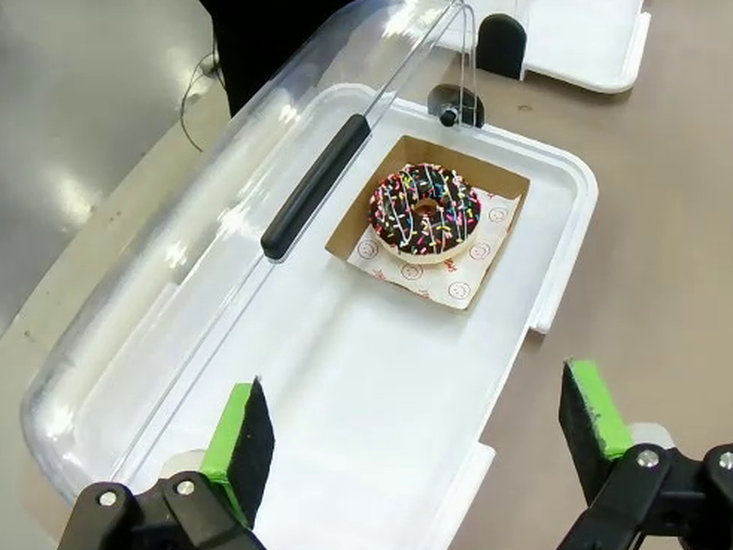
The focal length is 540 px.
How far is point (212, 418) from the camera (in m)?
0.394
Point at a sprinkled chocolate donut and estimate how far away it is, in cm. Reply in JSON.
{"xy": [423, 207], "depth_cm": 44.8}
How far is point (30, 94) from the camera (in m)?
2.041
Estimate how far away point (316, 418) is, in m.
0.392
